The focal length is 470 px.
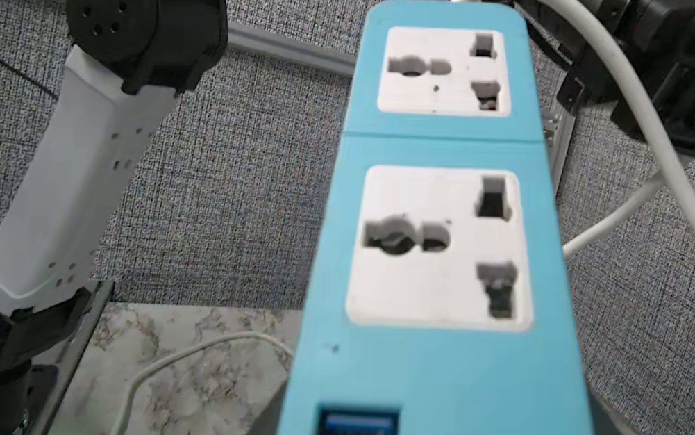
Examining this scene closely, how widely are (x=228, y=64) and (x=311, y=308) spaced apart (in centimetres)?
75.8

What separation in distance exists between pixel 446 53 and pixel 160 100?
0.30m

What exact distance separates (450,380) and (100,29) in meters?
0.33

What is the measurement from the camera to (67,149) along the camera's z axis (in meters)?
0.36

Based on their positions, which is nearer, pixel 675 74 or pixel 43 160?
pixel 675 74

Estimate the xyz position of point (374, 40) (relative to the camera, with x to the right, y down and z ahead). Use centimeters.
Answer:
(0.7, -4.4, 11.9)

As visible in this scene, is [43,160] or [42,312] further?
[42,312]

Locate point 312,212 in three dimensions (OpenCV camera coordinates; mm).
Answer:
(-56, -13, 883)

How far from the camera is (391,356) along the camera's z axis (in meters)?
0.08

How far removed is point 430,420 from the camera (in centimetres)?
7.5

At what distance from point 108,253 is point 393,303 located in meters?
0.83

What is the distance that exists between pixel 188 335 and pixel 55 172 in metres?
0.41

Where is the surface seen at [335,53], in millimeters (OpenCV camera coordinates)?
(-18, -265, 787)

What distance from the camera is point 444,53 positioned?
0.11 metres

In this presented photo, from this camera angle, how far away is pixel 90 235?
0.41 meters

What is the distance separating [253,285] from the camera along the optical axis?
89.7cm

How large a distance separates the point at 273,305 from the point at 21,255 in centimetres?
54.9

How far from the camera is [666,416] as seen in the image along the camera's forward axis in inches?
26.85

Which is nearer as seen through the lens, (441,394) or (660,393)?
(441,394)

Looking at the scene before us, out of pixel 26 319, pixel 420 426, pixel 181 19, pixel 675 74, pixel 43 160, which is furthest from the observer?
pixel 26 319

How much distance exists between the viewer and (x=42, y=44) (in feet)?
2.35

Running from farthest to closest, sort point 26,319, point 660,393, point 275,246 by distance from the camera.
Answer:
point 275,246, point 660,393, point 26,319

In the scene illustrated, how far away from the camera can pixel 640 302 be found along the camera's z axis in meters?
0.74
